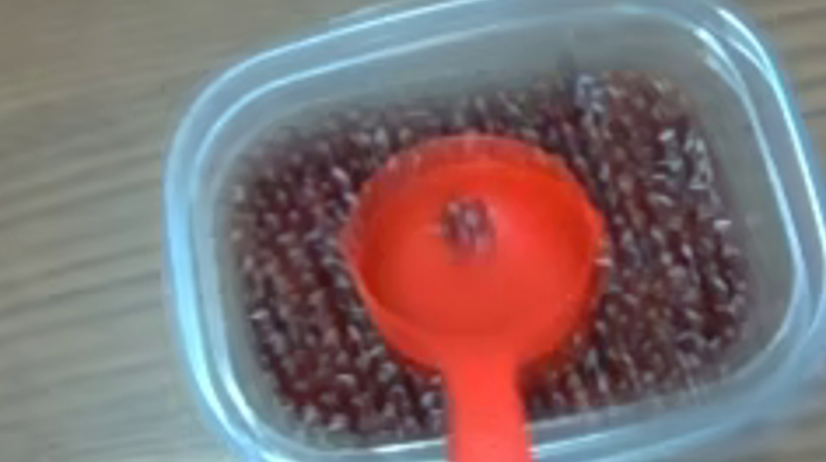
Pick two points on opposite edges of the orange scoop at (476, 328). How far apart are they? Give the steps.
Physical size ≈ 5.1 cm
Opposite edges: (408, 358), (597, 276)
Size in pixels = √((597 - 408)² + (358 - 276)²) = 206 px
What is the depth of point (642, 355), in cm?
30.1
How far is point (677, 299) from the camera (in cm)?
30.3
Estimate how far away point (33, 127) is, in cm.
38.6
